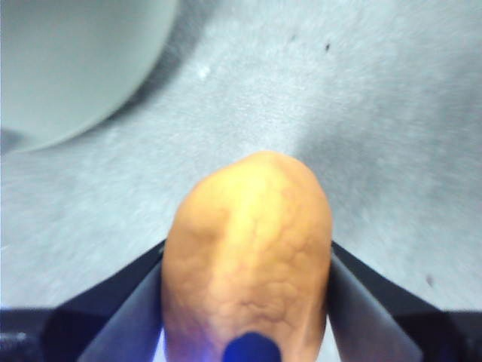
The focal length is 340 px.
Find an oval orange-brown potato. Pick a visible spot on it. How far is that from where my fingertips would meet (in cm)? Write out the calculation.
Where the fingertips would meet: at (246, 245), depth ≈ 13.4 cm
Oval orange-brown potato: at (246, 260), depth ≈ 8.5 cm
Forward = object depth - fingertip depth = 8.5 - 13.4 = -4.9 cm
Right of the fingertips ≈ 0.0 cm
Down from the fingertips ≈ -0.6 cm
Straight-line distance = √(forward² + right² + down²) = √((-4.9)² + 0.0² + (-0.6)²) = 4.9 cm
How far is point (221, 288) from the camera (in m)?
0.084
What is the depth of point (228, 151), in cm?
24.0
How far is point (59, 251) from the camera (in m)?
0.255
